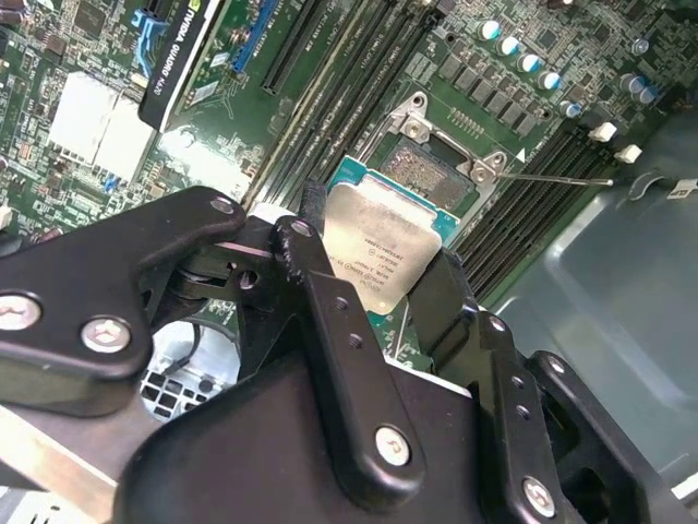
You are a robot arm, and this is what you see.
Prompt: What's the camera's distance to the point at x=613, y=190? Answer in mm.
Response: 248mm

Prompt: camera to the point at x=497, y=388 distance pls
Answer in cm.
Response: 8.9cm

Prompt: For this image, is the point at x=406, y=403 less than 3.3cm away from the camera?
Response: no

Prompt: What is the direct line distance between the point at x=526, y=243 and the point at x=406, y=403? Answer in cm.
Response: 21.1cm

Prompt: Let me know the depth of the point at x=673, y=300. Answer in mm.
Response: 185mm

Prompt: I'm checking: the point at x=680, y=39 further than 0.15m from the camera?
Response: yes

